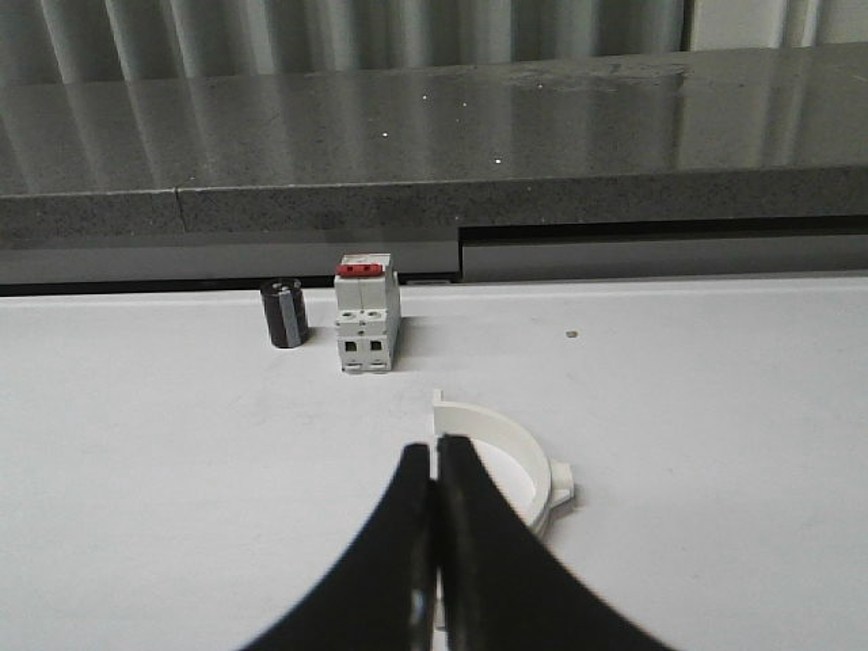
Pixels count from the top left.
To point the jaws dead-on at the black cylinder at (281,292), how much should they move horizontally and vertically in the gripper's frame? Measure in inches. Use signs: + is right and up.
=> -4.5, -3.5
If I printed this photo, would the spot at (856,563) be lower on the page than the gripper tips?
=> yes
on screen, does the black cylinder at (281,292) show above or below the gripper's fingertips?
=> above
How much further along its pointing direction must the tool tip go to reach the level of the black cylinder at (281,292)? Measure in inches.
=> 14.3
